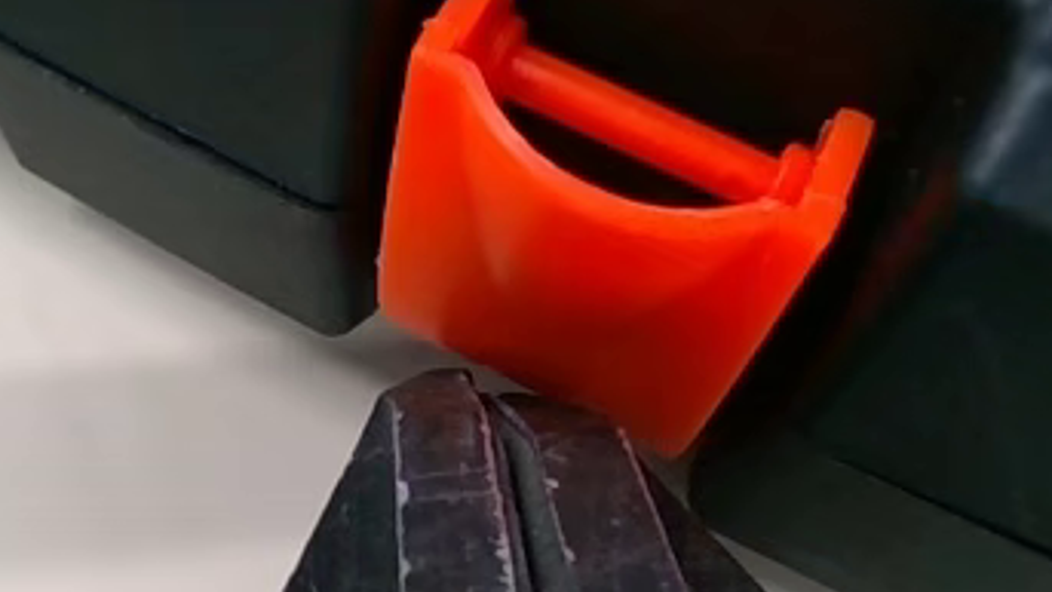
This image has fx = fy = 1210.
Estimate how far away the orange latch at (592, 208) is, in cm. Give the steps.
Actual size: about 2.6 cm
Opposite edges: (396, 123), (795, 297)
Size in pixels = sqrt((795 - 396)^2 + (297 - 123)^2) = 435 px
Distance from the camera = focal length * actual size / size in pixels = 1210 * 2.6 / 435 = 7.2 cm
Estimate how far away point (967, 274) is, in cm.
6.9
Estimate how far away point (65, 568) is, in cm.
10.9
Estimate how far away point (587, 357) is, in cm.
8.0
